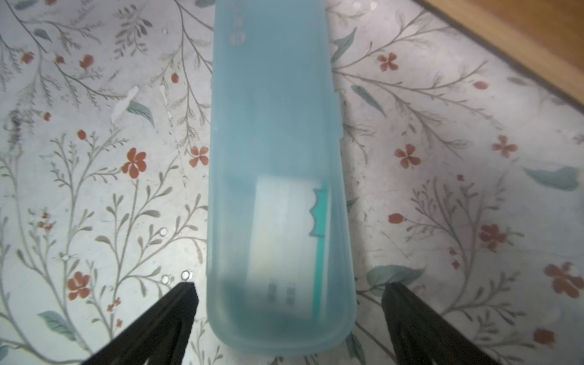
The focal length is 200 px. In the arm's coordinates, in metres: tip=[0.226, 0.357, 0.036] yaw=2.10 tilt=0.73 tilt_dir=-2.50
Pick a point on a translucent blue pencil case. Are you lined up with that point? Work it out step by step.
Translucent blue pencil case: pixel (276, 184)
Spot straight below the gripper: (294, 286)
Gap right in the image ≈ -0.010 m
Gap up in the image ≈ 0.056 m
Image right, in the arm's axes = (cos(yaw), sin(yaw)) = (cos(2.10), sin(2.10)) = (-0.505, 0.863)
Image up, in the arm's axes = (-sin(yaw), cos(yaw)) = (-0.863, -0.505)
Move = gap right · image right + gap up · image up = -0.010 · (-0.505, 0.863) + 0.056 · (-0.863, -0.505) = (-0.043, -0.037) m
New position = tip + move = (0.226, 0.357) + (-0.043, -0.037) = (0.183, 0.320) m
Distance to move = √((-0.043)² + (-0.037)²) = 0.057 m
Lined up (within 0.02 m)? 0.057 ≥ 0.02, so no
